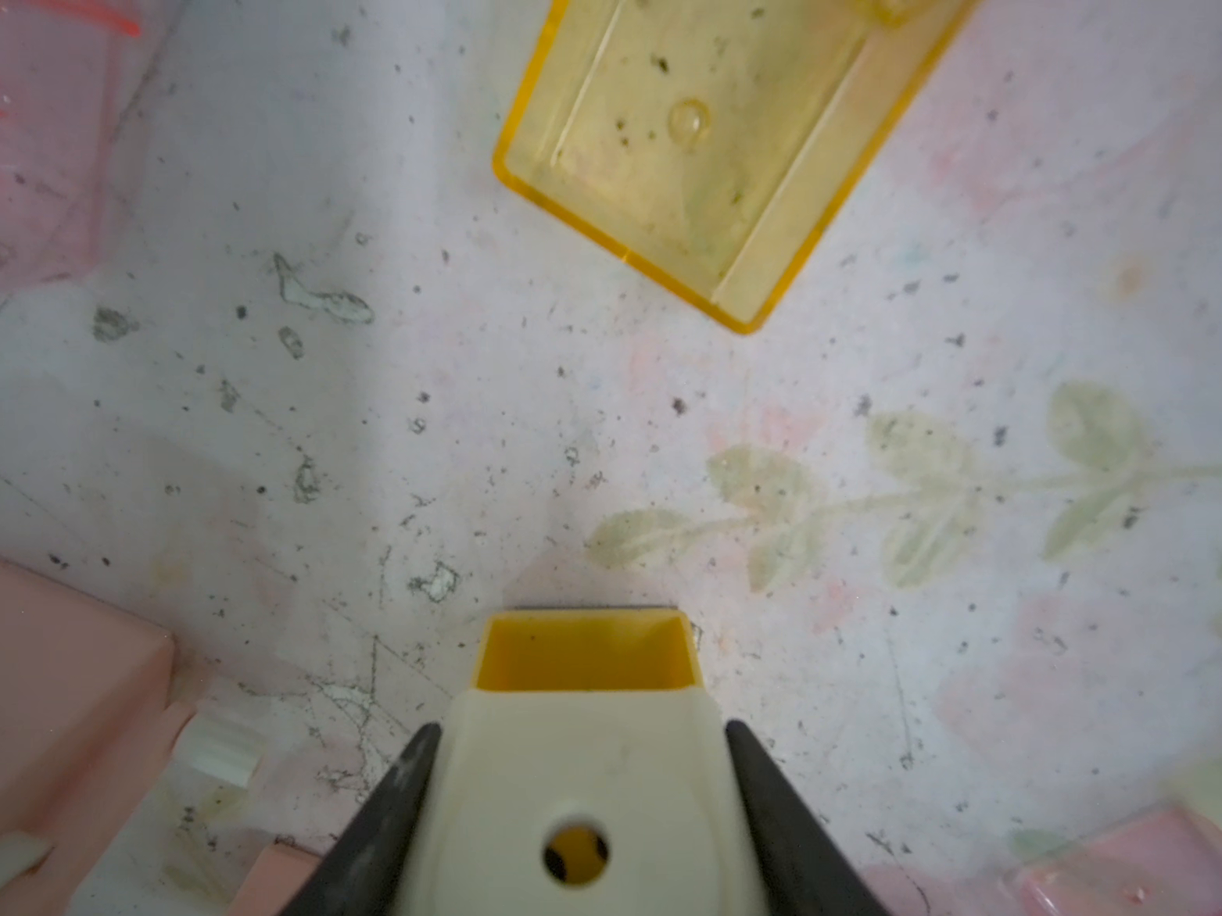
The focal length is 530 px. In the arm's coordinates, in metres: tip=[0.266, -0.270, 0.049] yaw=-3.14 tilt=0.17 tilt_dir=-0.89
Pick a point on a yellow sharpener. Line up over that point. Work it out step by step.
Yellow sharpener: pixel (534, 763)
Spot straight below the gripper: (598, 628)
Error right in the image ≈ -0.005 m
Error up in the image ≈ 0.014 m (measured parallel to the ground, though from here the point appears below the landing spot)
Image right, in the arm's axes = (cos(yaw), sin(yaw)) = (cos(-3.14), sin(-3.14)) = (-1.000, -0.002)
Image up, in the arm's axes = (-sin(yaw), cos(yaw)) = (0.002, -1.000)
Move = error right × image right + error up × image up = -0.005 × (-1.000, -0.002) + 0.014 × (0.002, -1.000) = (0.005, -0.014) m
New position = tip + move = (0.266, -0.270) + (0.005, -0.014) = (0.271, -0.284) m
Length of the move = √(0.005² + (-0.014)²) = 0.015 m
Already lined up (within 0.02 m)? 0.015 < 0.02, so yes
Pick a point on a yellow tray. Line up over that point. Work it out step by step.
Yellow tray: pixel (697, 162)
Spot straight below the gripper: (598, 628)
Error right in the image ≈ 0.018 m
Error up in the image ≈ 0.095 m
Image right, in the arm's axes = (cos(yaw), sin(yaw)) = (cos(-3.14), sin(-3.14)) = (-1.000, -0.002)
Image up, in the arm's axes = (-sin(yaw), cos(yaw)) = (0.002, -1.000)
Move = error right × image right + error up × image up = 0.018 × (-1.000, -0.002) + 0.095 × (0.002, -1.000) = (-0.018, -0.095) m
New position = tip + move = (0.266, -0.270) + (-0.018, -0.095) = (0.248, -0.365) m
Length of the move = √((-0.018)² + (-0.095)²) = 0.097 m
Already lined up (within 0.02 m)? 0.097 ≥ 0.02, so no
